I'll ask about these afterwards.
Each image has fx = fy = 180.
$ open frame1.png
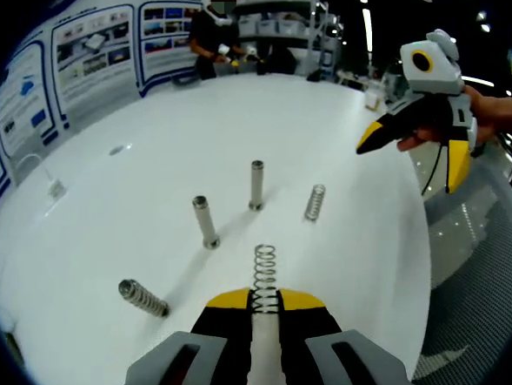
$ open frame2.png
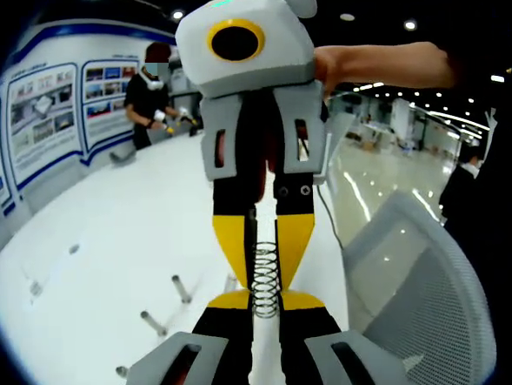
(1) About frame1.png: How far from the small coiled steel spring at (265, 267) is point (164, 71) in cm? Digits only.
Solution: 246.2
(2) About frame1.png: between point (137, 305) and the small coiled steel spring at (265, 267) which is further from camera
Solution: small coiled steel spring at (265, 267)
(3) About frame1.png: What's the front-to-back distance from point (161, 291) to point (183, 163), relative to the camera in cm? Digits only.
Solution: 14.3
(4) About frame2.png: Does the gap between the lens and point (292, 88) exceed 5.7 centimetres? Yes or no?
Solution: yes
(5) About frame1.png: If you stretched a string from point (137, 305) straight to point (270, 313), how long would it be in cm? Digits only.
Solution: 10.0
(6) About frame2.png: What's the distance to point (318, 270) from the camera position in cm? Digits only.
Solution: 28.4
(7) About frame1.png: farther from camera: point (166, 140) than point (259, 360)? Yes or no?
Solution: yes
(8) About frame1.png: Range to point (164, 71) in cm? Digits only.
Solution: 170.3
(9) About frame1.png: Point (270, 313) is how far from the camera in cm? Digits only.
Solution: 12.3
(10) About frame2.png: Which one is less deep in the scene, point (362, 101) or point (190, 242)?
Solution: point (190, 242)
